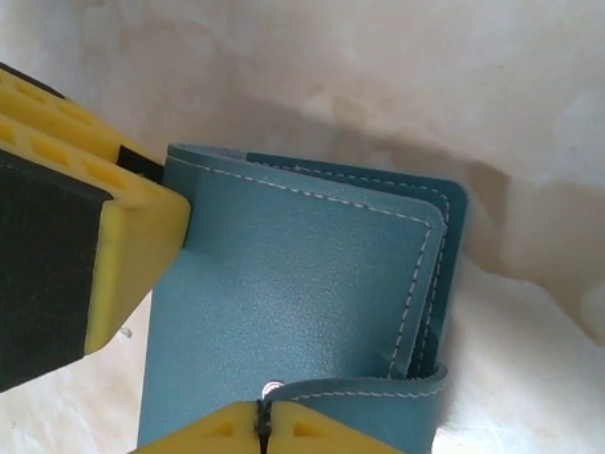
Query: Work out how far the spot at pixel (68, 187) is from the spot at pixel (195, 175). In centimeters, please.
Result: 4.3
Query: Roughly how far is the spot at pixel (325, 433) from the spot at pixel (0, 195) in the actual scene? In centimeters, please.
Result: 6.2
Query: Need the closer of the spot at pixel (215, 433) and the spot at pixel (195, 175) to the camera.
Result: spot at pixel (215, 433)
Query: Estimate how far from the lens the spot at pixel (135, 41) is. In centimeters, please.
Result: 15.6
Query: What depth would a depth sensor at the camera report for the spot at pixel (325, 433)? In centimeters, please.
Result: 7.8
